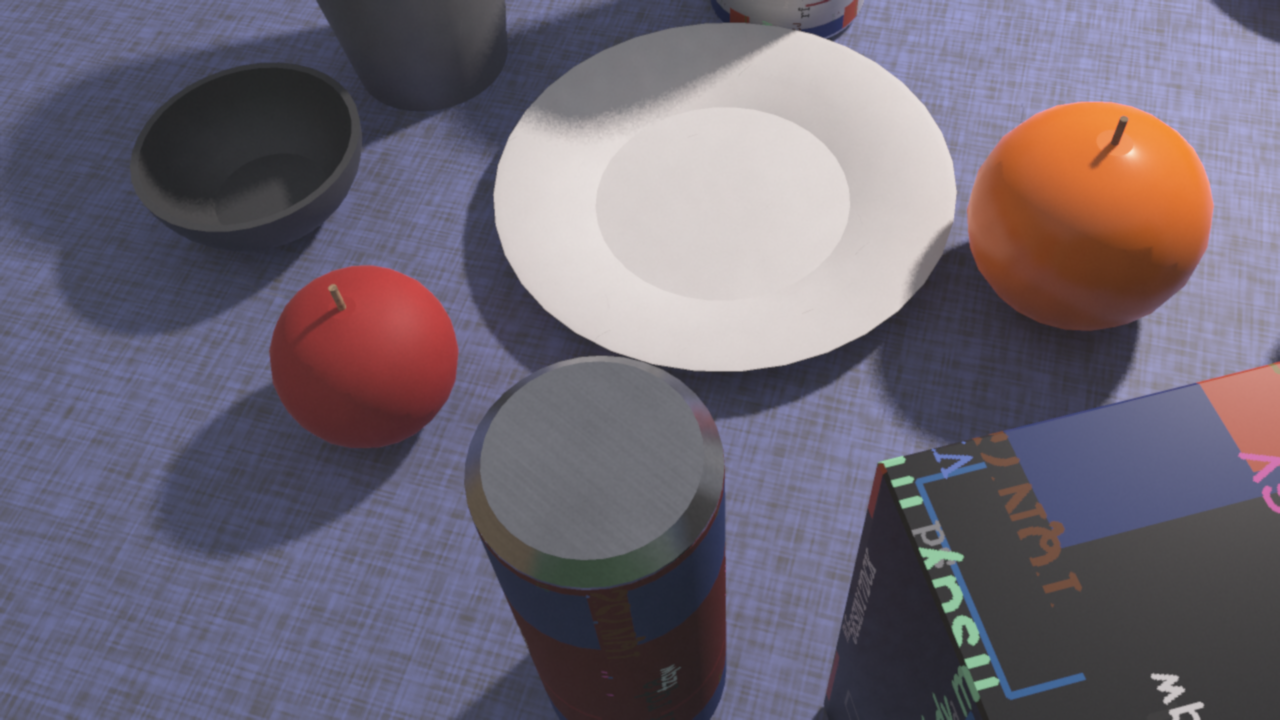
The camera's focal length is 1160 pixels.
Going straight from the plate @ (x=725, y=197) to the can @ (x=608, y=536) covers 24cm.
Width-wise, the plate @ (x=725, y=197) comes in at 17cm.
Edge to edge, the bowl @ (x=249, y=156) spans 9cm.
